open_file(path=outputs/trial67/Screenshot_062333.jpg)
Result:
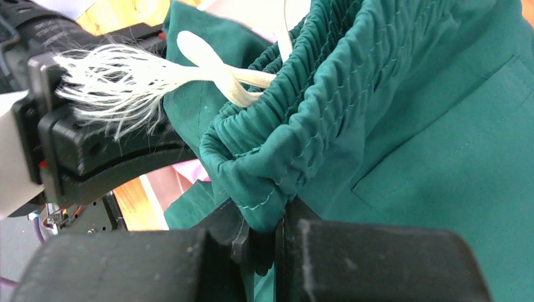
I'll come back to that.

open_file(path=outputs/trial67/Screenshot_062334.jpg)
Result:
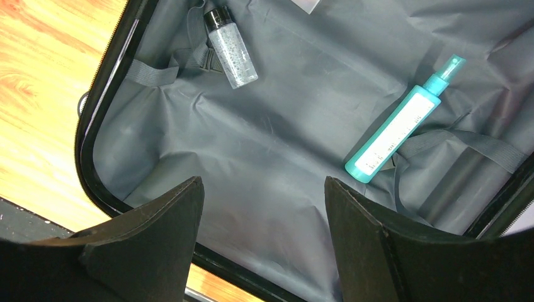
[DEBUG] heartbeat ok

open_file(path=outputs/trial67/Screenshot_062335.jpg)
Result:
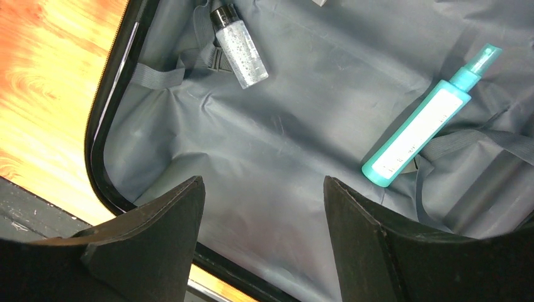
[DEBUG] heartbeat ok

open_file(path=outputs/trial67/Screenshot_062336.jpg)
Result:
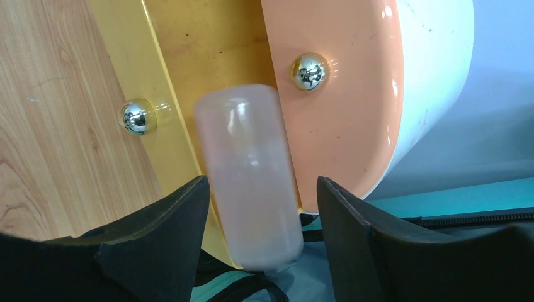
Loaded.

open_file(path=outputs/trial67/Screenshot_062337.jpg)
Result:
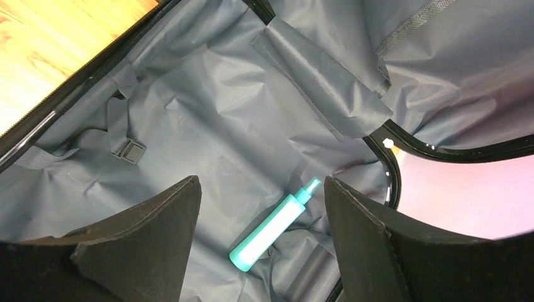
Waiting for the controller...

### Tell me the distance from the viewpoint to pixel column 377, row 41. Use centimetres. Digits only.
25.9

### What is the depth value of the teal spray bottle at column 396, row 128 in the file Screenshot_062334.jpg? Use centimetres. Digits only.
31.9

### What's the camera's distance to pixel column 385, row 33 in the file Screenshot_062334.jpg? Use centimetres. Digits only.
33.5

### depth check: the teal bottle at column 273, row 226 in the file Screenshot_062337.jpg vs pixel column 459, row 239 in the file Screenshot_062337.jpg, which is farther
teal bottle at column 273, row 226 in the file Screenshot_062337.jpg

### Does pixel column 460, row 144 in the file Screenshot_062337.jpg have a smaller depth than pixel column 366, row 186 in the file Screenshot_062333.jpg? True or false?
False

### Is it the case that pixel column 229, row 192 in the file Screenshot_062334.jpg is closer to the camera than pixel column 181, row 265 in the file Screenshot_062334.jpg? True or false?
False

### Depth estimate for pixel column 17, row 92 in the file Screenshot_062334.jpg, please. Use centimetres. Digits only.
37.7

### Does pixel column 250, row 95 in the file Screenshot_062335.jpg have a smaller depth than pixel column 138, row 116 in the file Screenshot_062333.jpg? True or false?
False

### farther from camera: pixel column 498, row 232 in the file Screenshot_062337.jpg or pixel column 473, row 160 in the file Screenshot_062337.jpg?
pixel column 498, row 232 in the file Screenshot_062337.jpg

